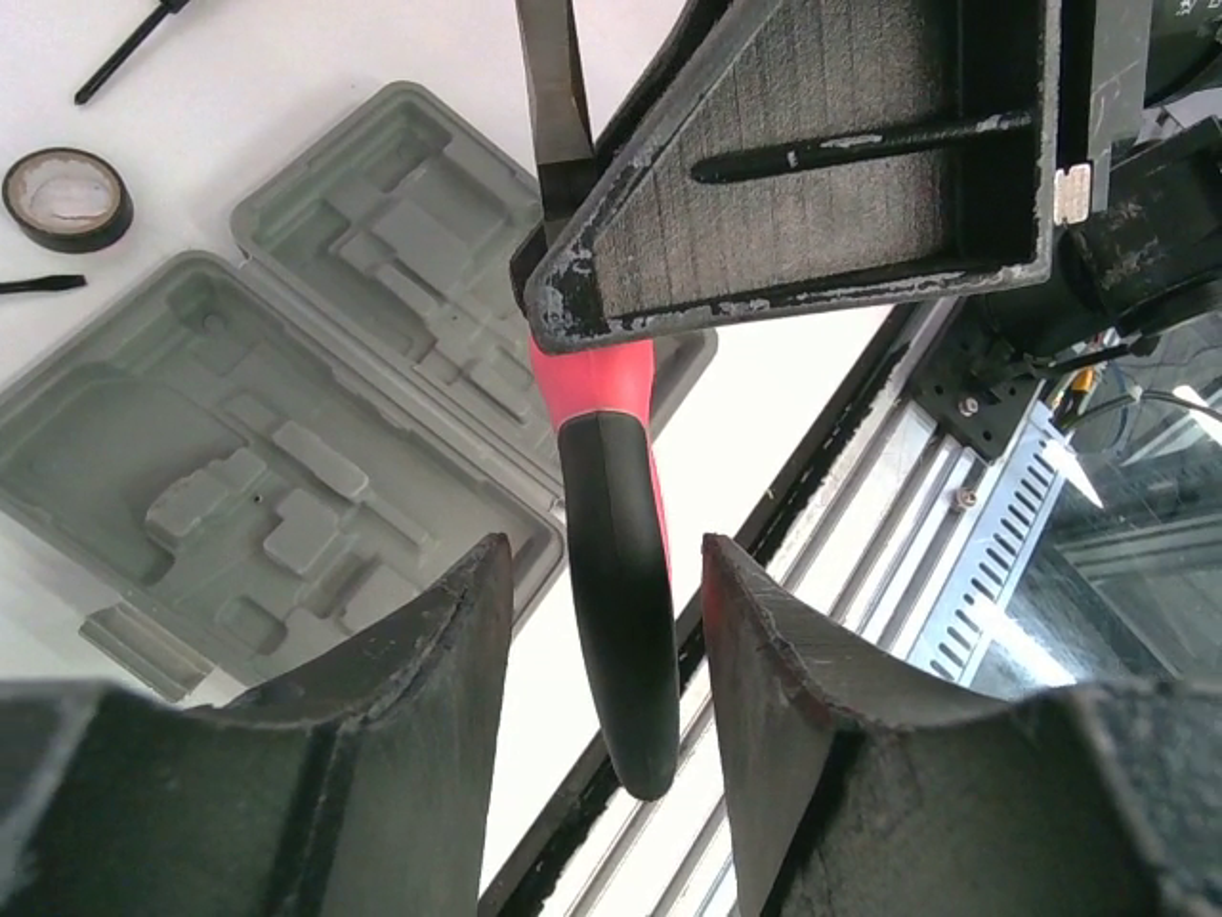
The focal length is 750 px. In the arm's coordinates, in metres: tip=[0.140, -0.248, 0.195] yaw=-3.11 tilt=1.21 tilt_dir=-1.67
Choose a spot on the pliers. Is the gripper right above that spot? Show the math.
Pliers: at (621, 553)
Spot straight below the gripper: (605, 552)
Gap right in the picture ≈ -0.005 m, after correcting for the viewing angle (in raw pixels, the point is right of the landing spot)
Gap up in the picture ≈ -0.005 m
Picture right, in the arm's axes = (cos(yaw), sin(yaw)) = (cos(-3.11), sin(-3.11)) = (-1.000, -0.032)
Picture up, in the arm's axes = (-sin(yaw), cos(yaw)) = (0.032, -1.000)
Move = gap right * picture right + gap up * picture up = -0.005 * (-1.000, -0.032) + (-0.005) * (0.032, -1.000) = (0.005, 0.005) m
Goal = tip + move = (0.140, -0.248) + (0.005, 0.005) = (0.145, -0.243) m
Length of the move = sqrt(0.005^2 + 0.005^2) = 0.007 m
Lined up (within 0.02 m)? 0.007 < 0.02, so yes
